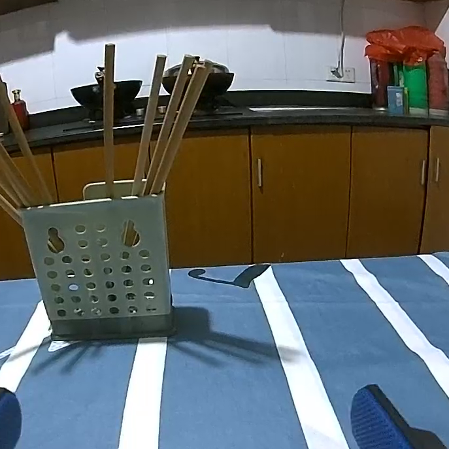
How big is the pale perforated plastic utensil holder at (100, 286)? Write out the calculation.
Physical size ~ 15.8 cm
Edges: (91, 184), (103, 338)
Size in the image = sqrt((103 - 91)**2 + (338 - 184)**2) = 154 px
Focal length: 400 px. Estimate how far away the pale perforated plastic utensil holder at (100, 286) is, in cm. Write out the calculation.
Distance from the camera = focal length * physical size / size in the image = 400 * 15.8 / 154 = 41.0 cm
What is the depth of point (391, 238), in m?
1.644
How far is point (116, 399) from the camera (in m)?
0.320
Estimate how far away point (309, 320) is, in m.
0.411
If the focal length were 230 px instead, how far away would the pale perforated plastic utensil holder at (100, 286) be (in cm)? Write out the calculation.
Distance from the camera = focal length * physical size / size in the image = 230 * 15.8 / 154 = 23.6 cm
